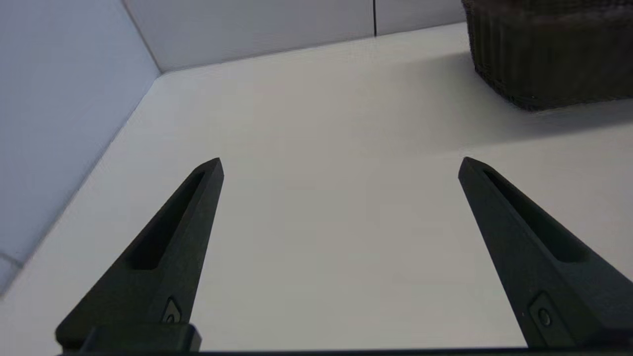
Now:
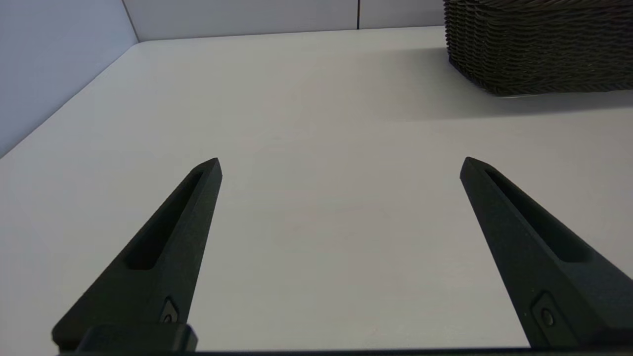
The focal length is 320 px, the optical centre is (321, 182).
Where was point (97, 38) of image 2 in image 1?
[126, 79]
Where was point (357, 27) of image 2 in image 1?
[375, 34]
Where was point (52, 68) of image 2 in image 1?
[91, 121]
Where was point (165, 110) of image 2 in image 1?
[196, 152]
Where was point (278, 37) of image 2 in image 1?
[296, 52]
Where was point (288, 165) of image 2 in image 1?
[317, 213]
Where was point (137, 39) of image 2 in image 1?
[159, 71]
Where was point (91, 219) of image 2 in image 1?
hidden
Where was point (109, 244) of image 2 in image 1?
hidden
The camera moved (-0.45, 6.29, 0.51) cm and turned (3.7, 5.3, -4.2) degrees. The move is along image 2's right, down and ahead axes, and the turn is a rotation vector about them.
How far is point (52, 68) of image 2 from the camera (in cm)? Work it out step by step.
Same point in image 1: (91, 121)
Lens distortion: small
Corrected for the turn = (91, 121) rotated by (-3.7, -5.3, 4.2) degrees = (51, 120)
Shift in y = 120 − 68 = 52 px
Pixels from centre = 120 − 182 = -62 px
Depth = (focal length × move down − pixels from centre × move ahead) / shift = (320 × 6.29 − (-62) × 0.51) / 52 = (2012.8 − (-31.62)) / 52 = 2044.42 / 52 = 39.3 cm
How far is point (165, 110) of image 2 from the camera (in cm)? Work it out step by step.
Same point in image 1: (196, 152)
Lens distortion: small
Corrected for the turn = (196, 152) rotated by (-3.7, -5.3, 4.2) degrees = (163, 161)
Shift in y = 161 − 110 = 51 px
Pixels from centre = 161 − 182 = -21 px
Depth = (focal length × move down − pixels from centre × move ahead) / shift = (320 × 6.29 − (-21) × 0.51) / 51 = (2012.8 − (-10.71)) / 51 = 2023.51 / 51 = 39.7 cm
